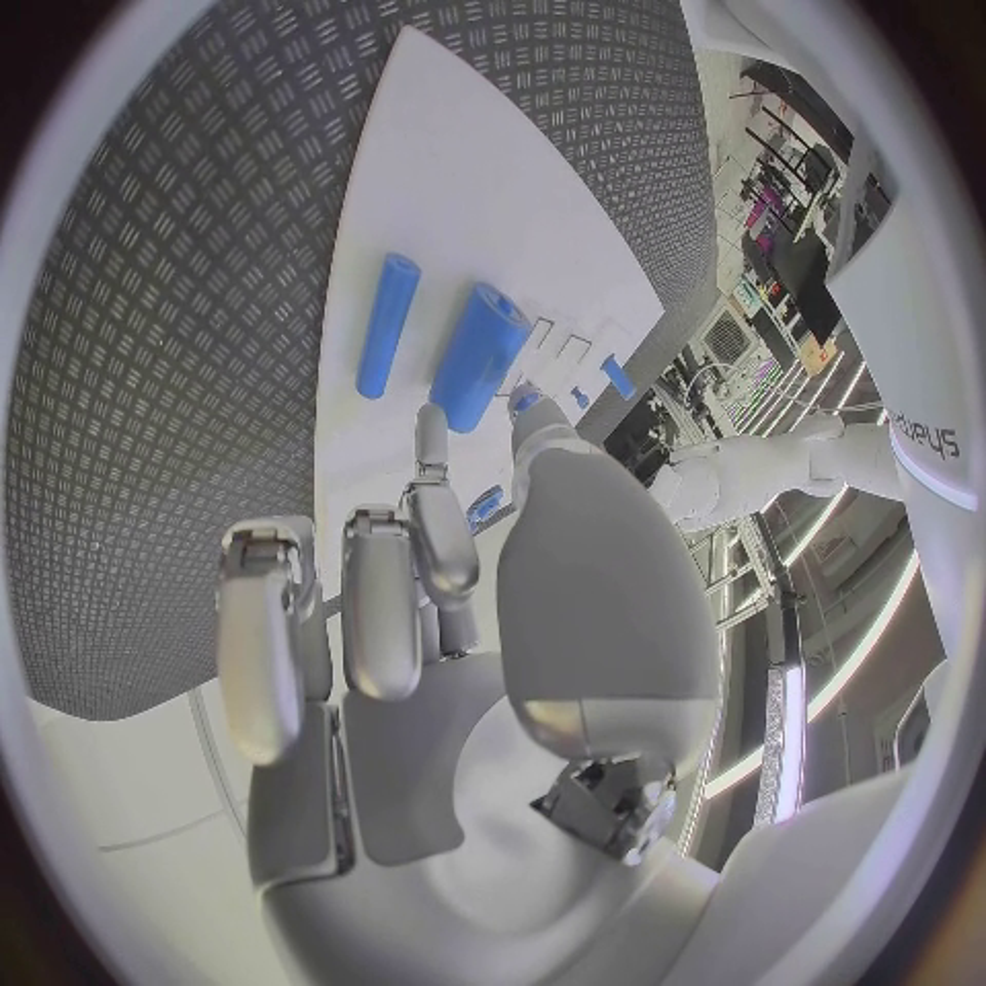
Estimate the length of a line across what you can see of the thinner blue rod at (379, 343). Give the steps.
Actual span ≈ 4.9 cm
Opposite edges: (365, 395), (405, 257)
Span in pixels = sqrt((405 - 365)^2 + (395 - 257)^2) = 144 px
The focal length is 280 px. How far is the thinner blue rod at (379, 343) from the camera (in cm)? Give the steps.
Depth = focal length * actual span / span in pixels = 280 * 4.9 / 144 = 9.5 cm
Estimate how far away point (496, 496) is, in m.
0.399
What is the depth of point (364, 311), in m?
0.101
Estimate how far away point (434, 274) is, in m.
0.108
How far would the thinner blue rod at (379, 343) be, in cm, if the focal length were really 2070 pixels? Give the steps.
Depth = focal length * actual span / span in pixels = 2070 * 4.9 / 144 = 70.4 cm
